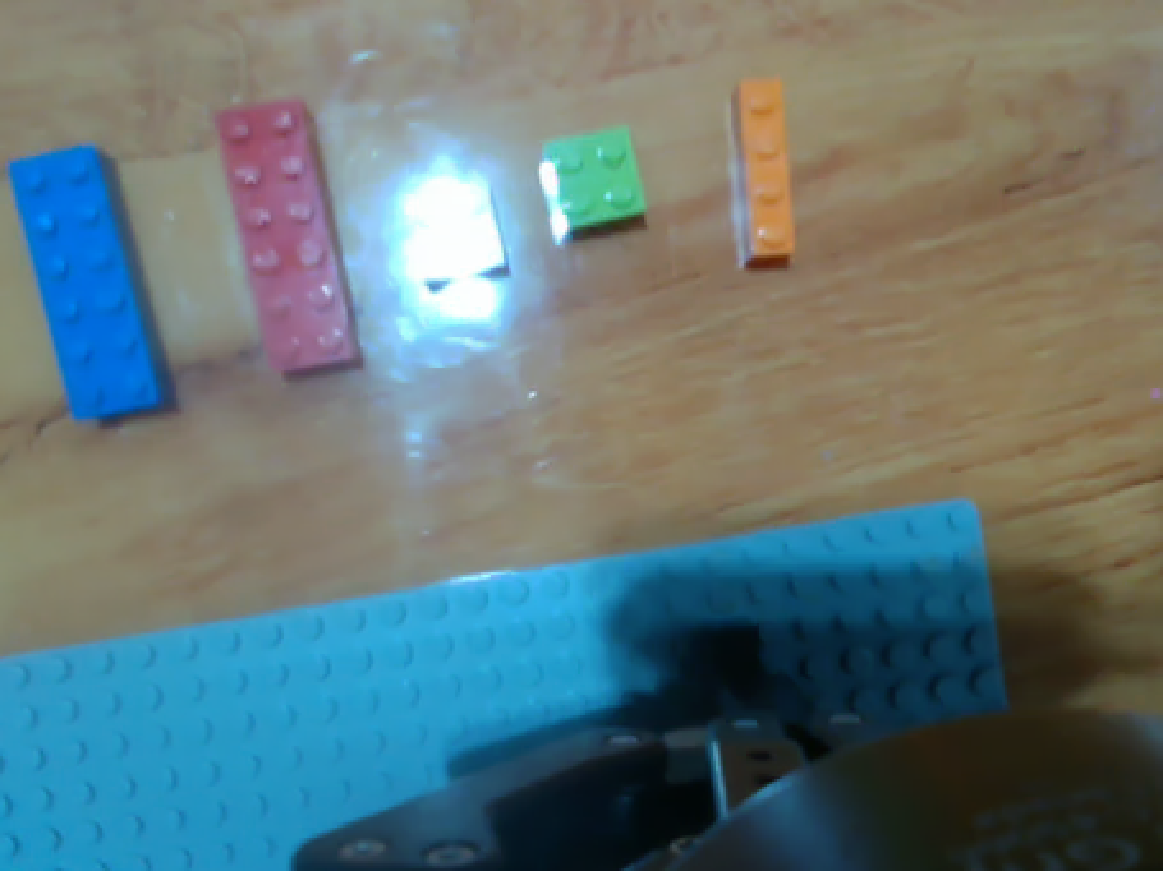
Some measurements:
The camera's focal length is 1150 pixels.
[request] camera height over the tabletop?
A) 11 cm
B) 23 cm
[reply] B)
